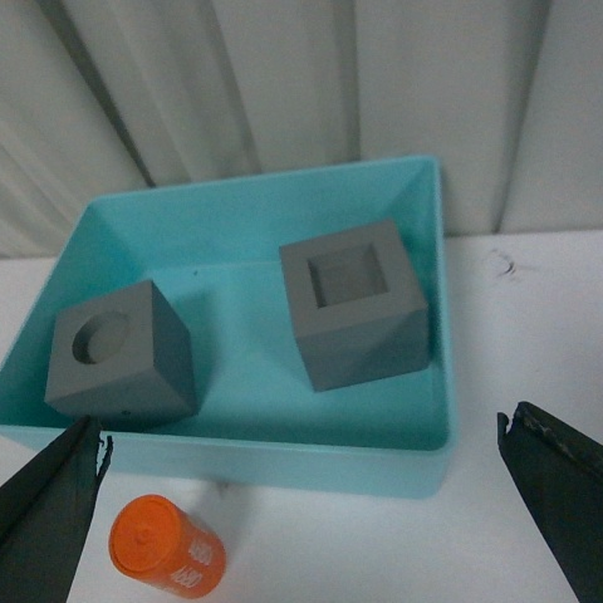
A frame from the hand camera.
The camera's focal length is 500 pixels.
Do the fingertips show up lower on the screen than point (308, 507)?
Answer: No.
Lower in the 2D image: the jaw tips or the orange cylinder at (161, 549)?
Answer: The orange cylinder at (161, 549).
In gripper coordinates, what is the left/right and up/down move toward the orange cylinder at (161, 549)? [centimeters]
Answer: Left: 5.3 cm / down: 18.7 cm.
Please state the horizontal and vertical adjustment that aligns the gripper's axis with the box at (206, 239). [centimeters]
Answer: Left: 4.4 cm / down: 11.8 cm.
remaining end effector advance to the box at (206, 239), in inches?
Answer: About 15.0 in.
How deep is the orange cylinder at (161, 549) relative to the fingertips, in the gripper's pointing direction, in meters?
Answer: About 0.097 m.
